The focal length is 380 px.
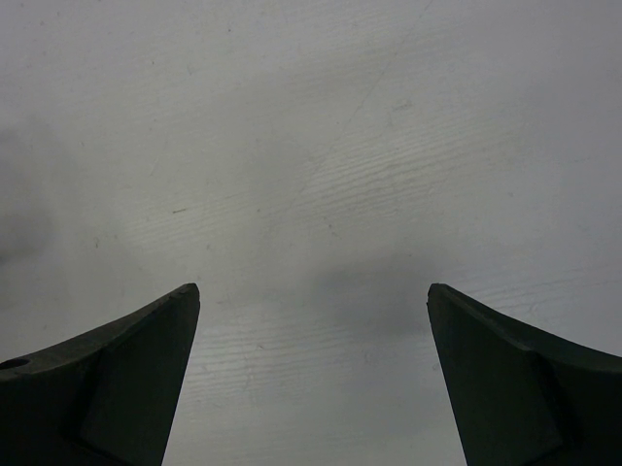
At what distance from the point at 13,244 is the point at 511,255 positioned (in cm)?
31.4

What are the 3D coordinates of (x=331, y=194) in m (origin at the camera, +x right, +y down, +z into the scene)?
(0.007, -0.025, 0.217)

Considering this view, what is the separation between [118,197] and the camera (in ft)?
0.789

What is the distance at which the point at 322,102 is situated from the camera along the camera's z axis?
21.5cm

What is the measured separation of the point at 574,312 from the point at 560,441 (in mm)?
156

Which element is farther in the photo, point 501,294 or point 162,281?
point 162,281

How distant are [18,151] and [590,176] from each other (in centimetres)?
34.4

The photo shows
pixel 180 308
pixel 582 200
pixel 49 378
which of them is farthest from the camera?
pixel 582 200

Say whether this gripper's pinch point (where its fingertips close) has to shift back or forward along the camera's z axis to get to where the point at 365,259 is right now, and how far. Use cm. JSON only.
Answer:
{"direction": "forward", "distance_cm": 6.6}

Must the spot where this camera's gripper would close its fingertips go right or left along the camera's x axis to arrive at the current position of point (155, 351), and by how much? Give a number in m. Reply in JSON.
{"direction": "left", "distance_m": 0.045}

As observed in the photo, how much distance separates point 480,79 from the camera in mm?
200

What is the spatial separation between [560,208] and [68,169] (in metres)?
0.294

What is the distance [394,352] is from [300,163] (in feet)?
0.393

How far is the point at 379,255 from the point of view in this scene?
214 mm

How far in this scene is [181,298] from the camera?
0.427ft

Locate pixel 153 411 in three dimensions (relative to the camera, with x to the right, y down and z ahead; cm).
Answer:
(-4.7, 4.9, 10.7)

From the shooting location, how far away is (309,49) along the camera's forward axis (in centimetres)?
21.5

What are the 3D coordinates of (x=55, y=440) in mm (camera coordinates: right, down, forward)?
(-47, 36, 68)

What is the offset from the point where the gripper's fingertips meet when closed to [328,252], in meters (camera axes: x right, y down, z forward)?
(0.007, -0.010, 0.070)

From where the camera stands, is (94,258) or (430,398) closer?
(430,398)

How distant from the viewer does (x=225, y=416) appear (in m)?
0.235

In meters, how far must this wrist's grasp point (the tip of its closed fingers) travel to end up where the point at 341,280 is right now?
0.071

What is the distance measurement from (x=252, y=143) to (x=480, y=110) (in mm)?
127

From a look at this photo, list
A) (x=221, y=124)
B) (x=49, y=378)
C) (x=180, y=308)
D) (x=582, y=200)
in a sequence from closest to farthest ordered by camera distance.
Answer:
(x=49, y=378) < (x=180, y=308) < (x=582, y=200) < (x=221, y=124)

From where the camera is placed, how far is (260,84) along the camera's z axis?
221 mm

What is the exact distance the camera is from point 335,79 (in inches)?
8.40

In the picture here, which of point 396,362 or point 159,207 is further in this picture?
point 159,207
